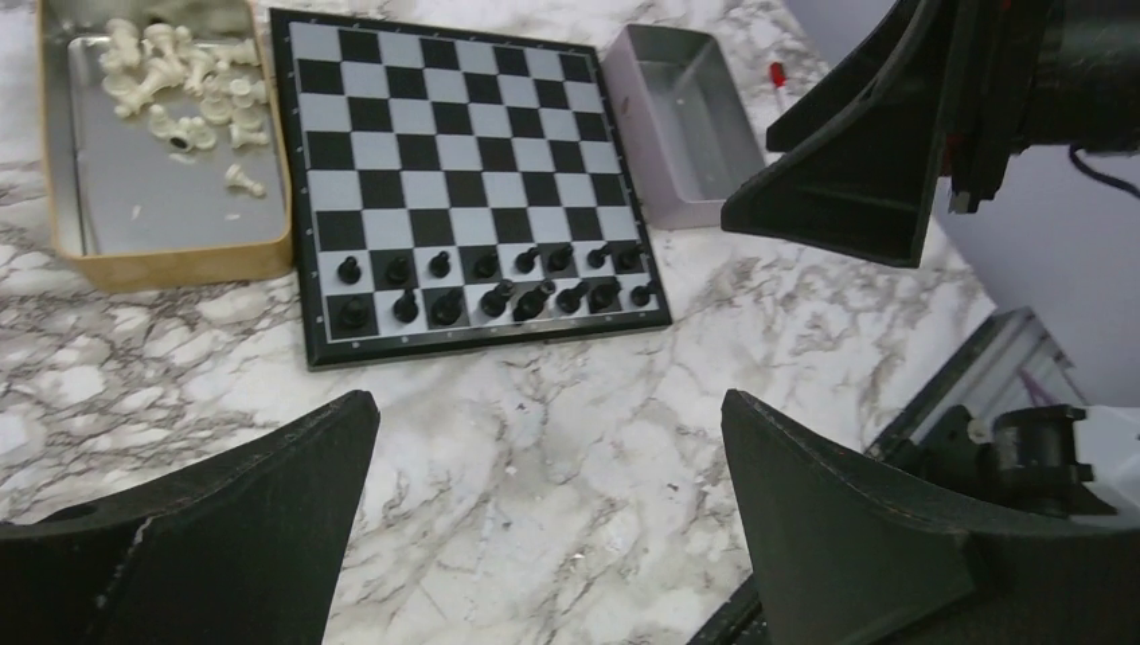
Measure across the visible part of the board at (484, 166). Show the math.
Real size ≈ 27.5 cm
Edges: (293, 189), (622, 150)
Size in the image = √((622 − 293)² + (189 − 150)²) = 331 px
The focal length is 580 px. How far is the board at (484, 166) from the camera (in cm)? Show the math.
Distance = focal length × real size ÷ size in the image = 580 × 27.5 ÷ 331 = 48.2 cm
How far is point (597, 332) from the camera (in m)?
0.458
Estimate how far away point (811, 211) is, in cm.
23.2
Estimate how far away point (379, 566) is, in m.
0.362
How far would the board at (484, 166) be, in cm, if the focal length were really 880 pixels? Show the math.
Distance = focal length × real size ÷ size in the image = 880 × 27.5 ÷ 331 = 73.1 cm
